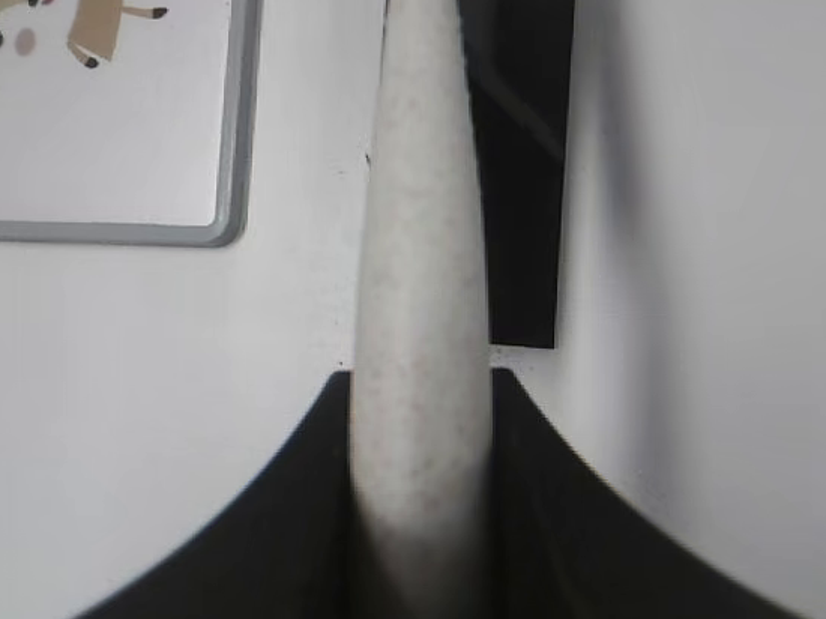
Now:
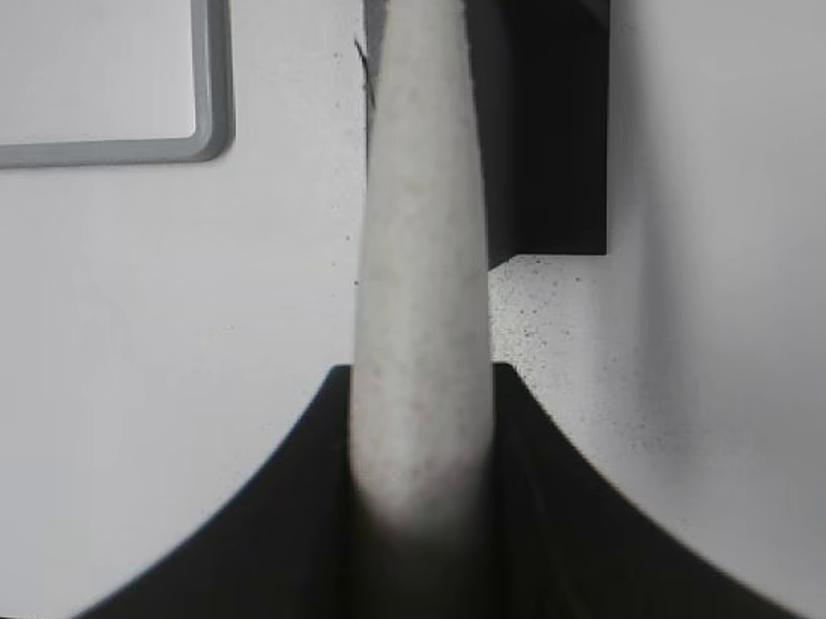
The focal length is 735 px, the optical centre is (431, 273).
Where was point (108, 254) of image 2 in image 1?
[120, 323]
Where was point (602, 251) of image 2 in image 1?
[551, 346]
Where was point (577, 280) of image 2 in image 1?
[530, 370]
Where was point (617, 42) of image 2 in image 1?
[570, 178]
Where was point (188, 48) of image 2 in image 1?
[216, 154]
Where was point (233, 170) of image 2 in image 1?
[241, 259]
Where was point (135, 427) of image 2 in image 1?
[121, 483]
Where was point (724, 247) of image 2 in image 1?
[652, 349]
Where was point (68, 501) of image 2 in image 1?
[46, 552]
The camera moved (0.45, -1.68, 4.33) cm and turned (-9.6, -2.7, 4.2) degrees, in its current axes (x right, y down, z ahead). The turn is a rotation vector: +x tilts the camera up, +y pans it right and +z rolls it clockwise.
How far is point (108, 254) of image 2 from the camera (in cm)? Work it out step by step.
In image 1: (120, 323)
Lens distortion: small
Corrected for the turn = (120, 323) rotated by (9.6, 2.7, -4.2) degrees = (160, 221)
Parallax in x = 160 - 108 = 52 px
Pixels from centre = 160 - 431 = -271 px
Depth = (focal length * move right - pixels from centre * move ahead) / parallax = (735 * 0.45 - (-271) * 4.33) / 52 = (330.75 - (-1173.43)) / 52 = 1504.18 / 52 = 28.9 cm
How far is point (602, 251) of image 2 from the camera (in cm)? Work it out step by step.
In image 1: (551, 346)
Lens distortion: small
Corrected for the turn = (551, 346) rotated by (9.6, 2.7, -4.2) degrees = (587, 212)
Parallax in y = 212 - 251 = -39 px
Pixels from centre = 212 - 273 = -61 px
Depth = (focal length * move down - pixels from centre * move ahead) / parallax = (735 * (-1.68) - (-61) * 4.33) / (-39) = (-1234.8 - (-264.13)) / (-39) = -970.67 / (-39) = 24.9 cm
